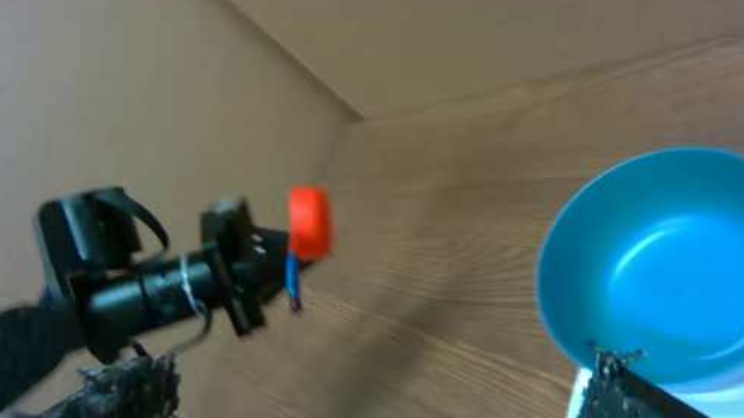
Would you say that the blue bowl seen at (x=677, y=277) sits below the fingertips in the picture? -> No.
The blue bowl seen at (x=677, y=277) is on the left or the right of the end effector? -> Right.
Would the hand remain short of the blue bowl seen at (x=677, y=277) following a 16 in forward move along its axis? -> No.
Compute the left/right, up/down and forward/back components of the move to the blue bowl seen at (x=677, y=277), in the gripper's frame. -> 8.4 in to the right; 4.9 in down; 9.1 in forward.
